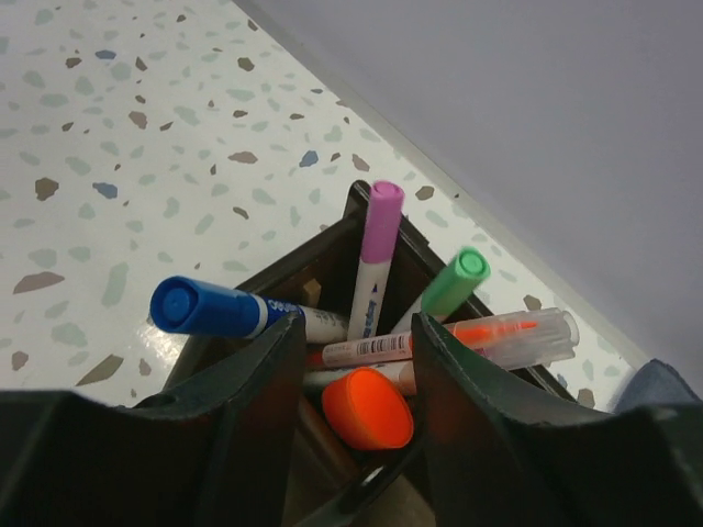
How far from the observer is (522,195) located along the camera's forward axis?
14.74 inches

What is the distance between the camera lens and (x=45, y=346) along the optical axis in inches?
10.01

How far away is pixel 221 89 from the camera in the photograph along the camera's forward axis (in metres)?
0.379

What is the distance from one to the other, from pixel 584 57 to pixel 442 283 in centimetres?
23.2

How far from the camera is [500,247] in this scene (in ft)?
1.190

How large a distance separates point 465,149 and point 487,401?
0.350 meters

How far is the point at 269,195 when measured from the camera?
33.8 centimetres

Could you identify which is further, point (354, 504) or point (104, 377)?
point (104, 377)

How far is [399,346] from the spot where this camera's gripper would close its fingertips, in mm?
20

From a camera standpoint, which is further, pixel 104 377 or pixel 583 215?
pixel 583 215

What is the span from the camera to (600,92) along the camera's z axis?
287mm

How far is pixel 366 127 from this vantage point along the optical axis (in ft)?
1.292

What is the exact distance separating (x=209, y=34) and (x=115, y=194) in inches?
7.85

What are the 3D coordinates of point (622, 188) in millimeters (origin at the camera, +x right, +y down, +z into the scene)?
(190, -59, 311)

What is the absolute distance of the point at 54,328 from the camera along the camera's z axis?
0.260 metres

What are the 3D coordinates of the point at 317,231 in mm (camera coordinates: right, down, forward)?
(-32, -30, 331)

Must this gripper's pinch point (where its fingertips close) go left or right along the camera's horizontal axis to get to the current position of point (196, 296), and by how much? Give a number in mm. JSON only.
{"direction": "left", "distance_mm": 41}

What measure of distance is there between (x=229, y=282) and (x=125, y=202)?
0.098 meters

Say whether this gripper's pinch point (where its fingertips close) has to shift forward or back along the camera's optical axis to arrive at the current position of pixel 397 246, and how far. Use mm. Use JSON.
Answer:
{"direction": "forward", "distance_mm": 23}

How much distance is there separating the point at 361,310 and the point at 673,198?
249mm

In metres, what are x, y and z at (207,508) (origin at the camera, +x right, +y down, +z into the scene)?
(-0.023, 0.036, 0.065)

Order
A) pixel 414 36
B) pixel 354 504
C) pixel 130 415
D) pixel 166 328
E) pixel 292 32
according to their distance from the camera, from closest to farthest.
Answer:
1. pixel 130 415
2. pixel 166 328
3. pixel 354 504
4. pixel 414 36
5. pixel 292 32

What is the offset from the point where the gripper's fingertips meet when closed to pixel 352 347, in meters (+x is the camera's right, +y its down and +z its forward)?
(-0.002, 0.013, 0.022)

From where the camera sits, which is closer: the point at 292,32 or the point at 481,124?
the point at 481,124

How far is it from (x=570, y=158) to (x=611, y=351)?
15.5 centimetres

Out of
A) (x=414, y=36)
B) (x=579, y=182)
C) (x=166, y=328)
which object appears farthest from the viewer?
(x=414, y=36)

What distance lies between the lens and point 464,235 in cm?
36.0
